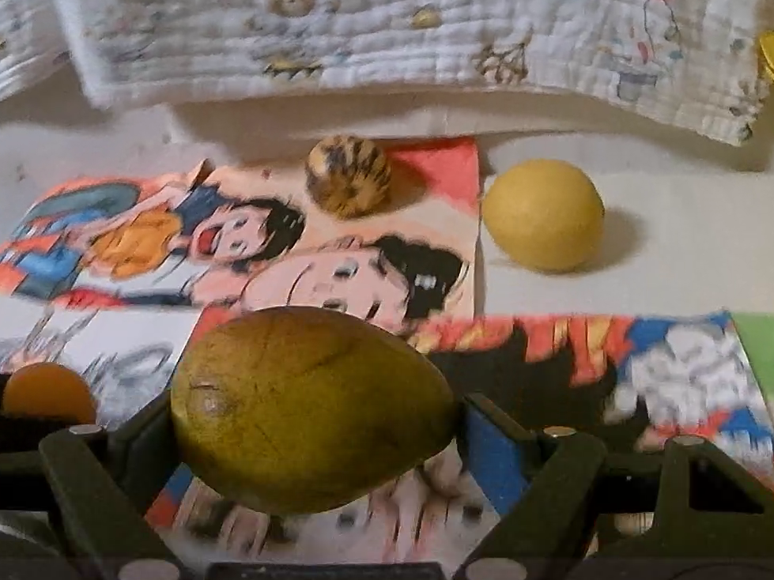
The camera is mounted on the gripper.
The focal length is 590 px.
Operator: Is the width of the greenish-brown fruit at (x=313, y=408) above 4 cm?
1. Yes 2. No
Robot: 1
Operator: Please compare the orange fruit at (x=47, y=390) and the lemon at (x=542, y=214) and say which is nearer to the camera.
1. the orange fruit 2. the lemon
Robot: 1
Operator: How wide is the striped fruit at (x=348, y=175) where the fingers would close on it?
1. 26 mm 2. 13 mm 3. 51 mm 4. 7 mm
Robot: 3
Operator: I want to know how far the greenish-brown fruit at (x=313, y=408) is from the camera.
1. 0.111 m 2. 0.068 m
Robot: 1
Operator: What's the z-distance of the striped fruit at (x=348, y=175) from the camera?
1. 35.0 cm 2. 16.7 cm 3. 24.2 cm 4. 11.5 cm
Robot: 1
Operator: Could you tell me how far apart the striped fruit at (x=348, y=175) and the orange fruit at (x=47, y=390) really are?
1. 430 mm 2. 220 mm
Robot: 2
